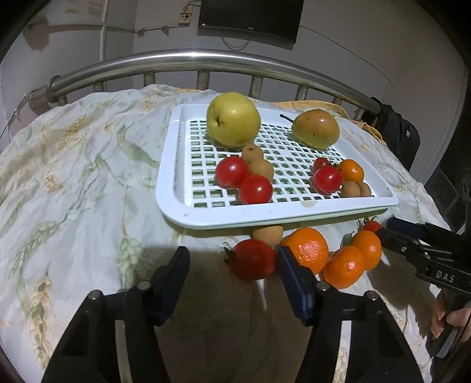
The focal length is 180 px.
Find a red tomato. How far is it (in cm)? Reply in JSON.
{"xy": [252, 262], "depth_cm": 11.3}
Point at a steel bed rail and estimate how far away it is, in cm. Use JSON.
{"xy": [206, 60], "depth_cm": 32.1}
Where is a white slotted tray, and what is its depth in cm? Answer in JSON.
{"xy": [206, 216], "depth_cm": 11.7}
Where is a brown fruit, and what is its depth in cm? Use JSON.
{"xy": [268, 234], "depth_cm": 13.4}
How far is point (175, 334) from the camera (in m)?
0.087
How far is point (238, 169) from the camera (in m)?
0.160
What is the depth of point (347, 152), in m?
0.281
